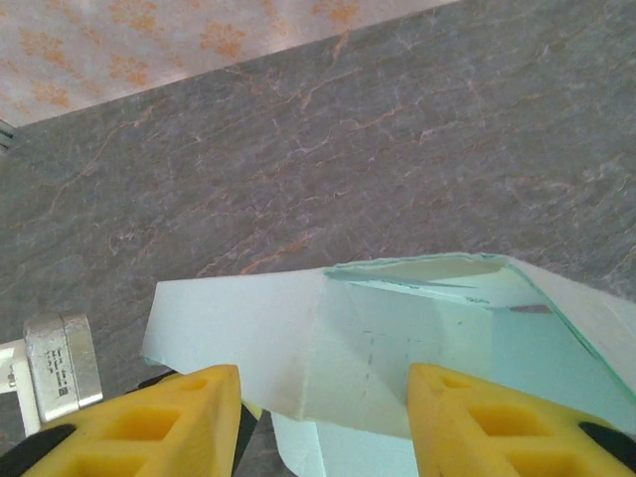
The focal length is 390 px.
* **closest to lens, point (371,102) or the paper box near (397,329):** the paper box near (397,329)
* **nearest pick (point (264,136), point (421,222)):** point (421,222)
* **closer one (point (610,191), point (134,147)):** point (610,191)
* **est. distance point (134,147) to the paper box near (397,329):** 485 millimetres
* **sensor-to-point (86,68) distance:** 497 millimetres
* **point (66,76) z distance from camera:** 512 millimetres
